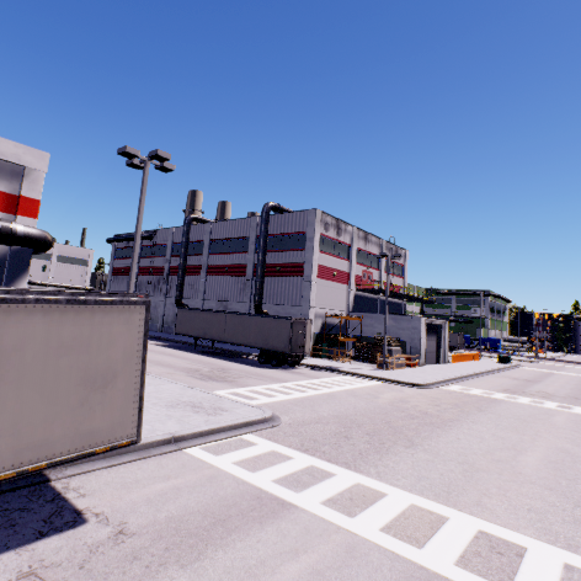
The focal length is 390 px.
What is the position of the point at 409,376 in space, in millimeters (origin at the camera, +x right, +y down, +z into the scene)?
(9113, 6574, 32681)

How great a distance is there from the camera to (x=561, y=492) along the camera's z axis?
1201 centimetres

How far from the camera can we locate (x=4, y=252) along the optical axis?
1734 cm

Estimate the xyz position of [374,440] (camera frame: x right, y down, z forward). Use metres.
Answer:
(2.91, 5.26, 14.90)

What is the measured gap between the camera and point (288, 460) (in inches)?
463

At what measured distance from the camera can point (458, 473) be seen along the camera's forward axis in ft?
41.1

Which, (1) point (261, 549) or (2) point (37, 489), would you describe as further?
(2) point (37, 489)

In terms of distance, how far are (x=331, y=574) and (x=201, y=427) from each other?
694 cm

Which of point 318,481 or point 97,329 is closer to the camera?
point 97,329

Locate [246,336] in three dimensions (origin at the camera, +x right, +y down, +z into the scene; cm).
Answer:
(-388, 386, 3388)

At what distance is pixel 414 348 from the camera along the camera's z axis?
41.4 metres

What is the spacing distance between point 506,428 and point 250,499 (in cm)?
1444

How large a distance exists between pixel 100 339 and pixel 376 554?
20.6ft

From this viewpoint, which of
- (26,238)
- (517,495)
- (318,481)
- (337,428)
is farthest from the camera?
(26,238)

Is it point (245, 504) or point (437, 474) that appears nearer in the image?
point (245, 504)

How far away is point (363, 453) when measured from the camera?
13.3 metres

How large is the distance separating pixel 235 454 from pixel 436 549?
5.60 meters

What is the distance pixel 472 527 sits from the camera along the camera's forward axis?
9.26m

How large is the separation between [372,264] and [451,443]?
122 feet

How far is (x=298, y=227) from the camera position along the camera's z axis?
41577 millimetres

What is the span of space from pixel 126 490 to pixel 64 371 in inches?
151

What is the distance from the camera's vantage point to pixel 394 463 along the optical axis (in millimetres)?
12694

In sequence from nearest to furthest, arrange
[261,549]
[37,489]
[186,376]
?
[261,549] → [37,489] → [186,376]
